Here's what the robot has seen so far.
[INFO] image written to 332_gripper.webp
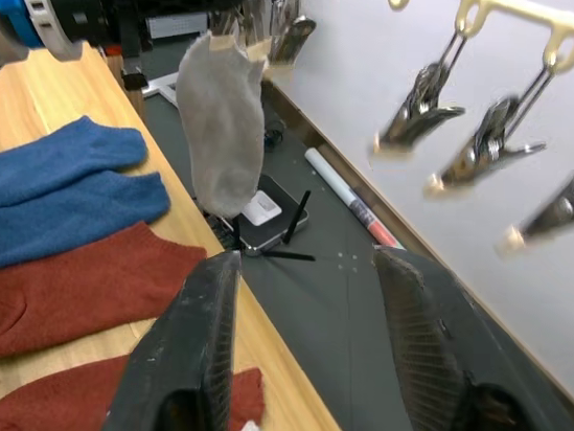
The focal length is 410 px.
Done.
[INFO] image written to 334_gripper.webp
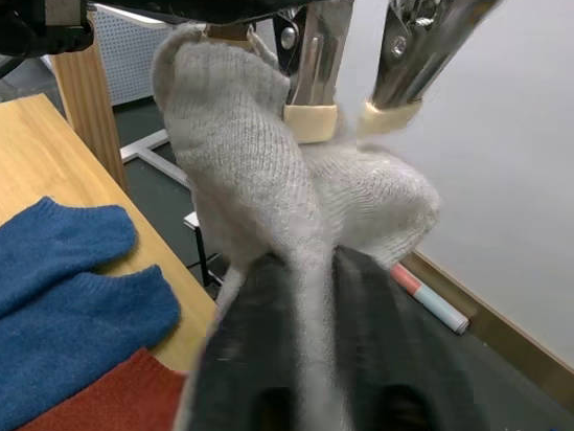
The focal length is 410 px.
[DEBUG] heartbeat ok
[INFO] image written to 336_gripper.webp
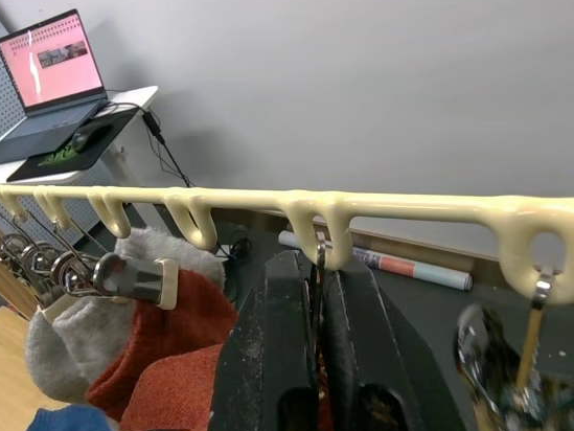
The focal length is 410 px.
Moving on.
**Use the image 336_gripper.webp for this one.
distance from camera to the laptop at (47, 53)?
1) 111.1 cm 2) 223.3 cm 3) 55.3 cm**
1

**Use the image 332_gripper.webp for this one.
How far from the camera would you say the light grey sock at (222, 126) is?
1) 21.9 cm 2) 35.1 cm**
2

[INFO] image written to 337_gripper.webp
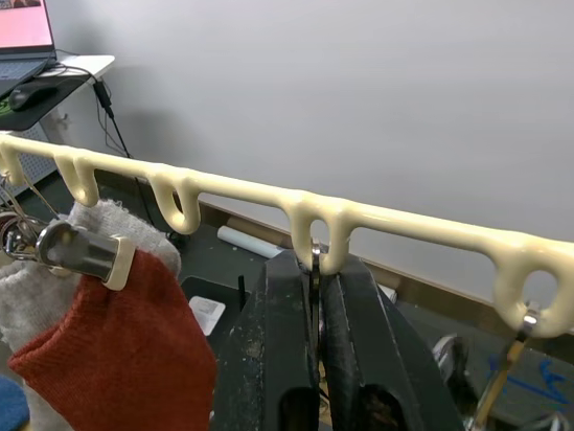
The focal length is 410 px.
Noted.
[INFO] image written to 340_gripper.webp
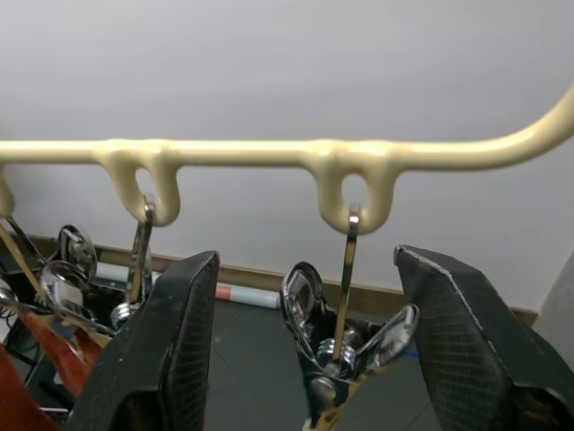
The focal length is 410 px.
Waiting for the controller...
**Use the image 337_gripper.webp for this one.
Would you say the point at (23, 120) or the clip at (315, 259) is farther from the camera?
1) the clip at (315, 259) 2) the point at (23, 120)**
2

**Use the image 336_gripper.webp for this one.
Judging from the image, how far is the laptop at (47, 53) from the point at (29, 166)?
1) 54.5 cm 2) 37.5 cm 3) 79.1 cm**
2

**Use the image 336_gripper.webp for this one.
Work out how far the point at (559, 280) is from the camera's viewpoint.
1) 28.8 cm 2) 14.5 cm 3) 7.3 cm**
3

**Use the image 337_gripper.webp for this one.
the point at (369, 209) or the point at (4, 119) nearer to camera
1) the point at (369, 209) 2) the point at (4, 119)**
1

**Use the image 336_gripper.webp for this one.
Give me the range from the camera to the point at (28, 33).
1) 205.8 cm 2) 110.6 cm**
2

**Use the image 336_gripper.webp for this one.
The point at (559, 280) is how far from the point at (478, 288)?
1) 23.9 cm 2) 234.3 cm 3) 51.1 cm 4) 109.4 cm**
4

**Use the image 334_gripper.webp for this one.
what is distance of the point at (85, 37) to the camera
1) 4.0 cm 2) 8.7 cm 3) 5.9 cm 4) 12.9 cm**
4

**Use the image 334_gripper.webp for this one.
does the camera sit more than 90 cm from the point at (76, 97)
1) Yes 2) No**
2

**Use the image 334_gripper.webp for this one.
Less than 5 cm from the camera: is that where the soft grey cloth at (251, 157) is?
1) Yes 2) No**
2

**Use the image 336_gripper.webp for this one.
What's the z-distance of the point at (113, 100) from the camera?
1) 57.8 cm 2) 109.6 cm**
2

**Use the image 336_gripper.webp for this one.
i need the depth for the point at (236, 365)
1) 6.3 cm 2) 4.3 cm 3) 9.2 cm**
1

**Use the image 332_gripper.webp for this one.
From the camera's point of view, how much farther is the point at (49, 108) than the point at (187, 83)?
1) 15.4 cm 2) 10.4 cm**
1

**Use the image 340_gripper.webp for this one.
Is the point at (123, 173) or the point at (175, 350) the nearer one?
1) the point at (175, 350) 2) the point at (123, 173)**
1

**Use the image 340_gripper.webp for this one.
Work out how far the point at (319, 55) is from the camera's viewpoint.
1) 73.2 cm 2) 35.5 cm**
1

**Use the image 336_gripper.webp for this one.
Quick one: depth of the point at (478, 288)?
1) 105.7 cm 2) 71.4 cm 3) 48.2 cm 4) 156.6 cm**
1

